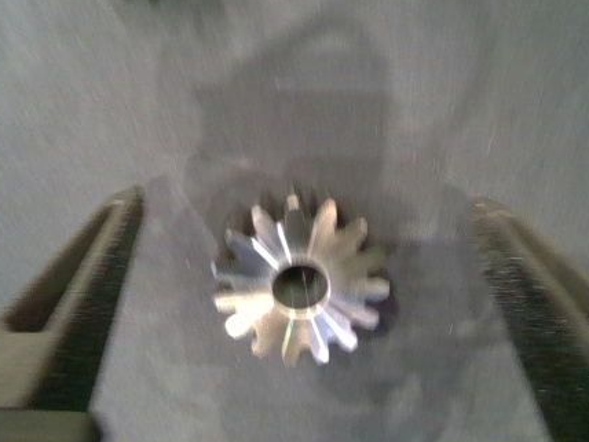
Prompt: How far back from the lens is point <6, 28>?
Response: About 13.0 cm.

Prompt: Tell me how far into the scene point <51, 86> sits, measured from the camera.
Response: About 13.5 cm.

Prompt: Camera-to-point <216, 66> range?
Response: About 13.7 cm.

Prompt: Camera distance of point <77, 427>?
Response: About 6.0 cm.

Prompt: Could you tell me how far apart point <216, 66> and point <229, 318> really are?
Response: About 8.3 cm.

